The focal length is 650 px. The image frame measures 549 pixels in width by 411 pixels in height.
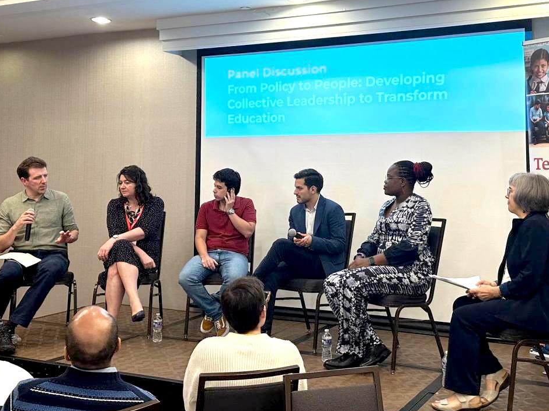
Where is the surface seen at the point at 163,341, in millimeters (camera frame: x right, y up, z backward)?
(-783, -963, -4642)

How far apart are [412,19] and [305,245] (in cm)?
180

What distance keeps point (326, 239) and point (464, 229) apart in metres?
1.10

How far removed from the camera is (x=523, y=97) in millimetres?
4511

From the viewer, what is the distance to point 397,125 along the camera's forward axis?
4.93m

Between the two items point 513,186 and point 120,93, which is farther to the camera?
point 120,93

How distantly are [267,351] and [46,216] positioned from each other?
10.0 ft

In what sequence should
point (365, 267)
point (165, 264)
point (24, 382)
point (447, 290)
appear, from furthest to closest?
point (165, 264) > point (447, 290) > point (365, 267) > point (24, 382)

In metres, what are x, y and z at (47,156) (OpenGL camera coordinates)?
(-2.18, 0.47, -6.34)

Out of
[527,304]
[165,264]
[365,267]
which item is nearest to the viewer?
[527,304]

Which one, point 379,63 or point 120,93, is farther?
point 120,93

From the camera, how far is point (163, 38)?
5.52 m

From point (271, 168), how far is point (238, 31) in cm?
113

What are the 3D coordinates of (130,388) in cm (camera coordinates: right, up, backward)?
(-41, -52, -186)

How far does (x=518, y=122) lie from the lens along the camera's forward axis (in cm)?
451

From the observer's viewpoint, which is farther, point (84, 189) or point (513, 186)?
point (84, 189)

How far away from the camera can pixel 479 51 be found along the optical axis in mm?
4665

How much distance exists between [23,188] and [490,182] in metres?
4.35

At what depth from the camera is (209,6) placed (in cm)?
510

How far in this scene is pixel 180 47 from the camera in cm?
549

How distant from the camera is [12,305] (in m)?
4.74

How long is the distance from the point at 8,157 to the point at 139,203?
8.23ft

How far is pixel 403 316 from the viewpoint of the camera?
195 inches
